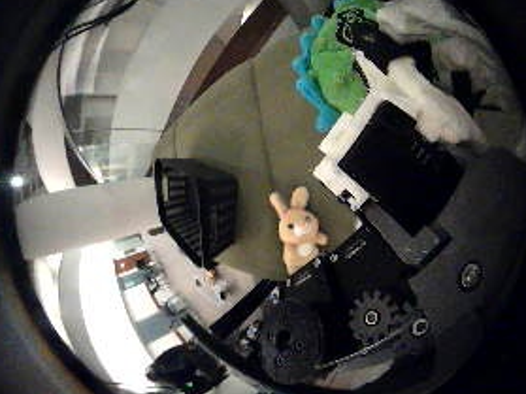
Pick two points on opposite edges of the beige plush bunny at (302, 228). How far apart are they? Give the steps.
Actual size ≈ 8.0 cm
Edge pixels: (279, 234), (318, 225)
Size in the image = √((318 − 279)² + (234 − 225)²) = 40 px
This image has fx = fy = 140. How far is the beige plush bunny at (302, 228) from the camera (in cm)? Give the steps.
Distance from the camera = focal length × actual size / size in the image = 140 × 8.0 / 40 = 28.0 cm
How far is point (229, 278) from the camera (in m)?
1.380
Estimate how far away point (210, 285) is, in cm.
137.5
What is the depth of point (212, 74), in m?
3.136
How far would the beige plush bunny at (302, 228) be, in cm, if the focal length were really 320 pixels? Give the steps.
Distance from the camera = focal length × actual size / size in the image = 320 × 8.0 / 40 = 64.0 cm
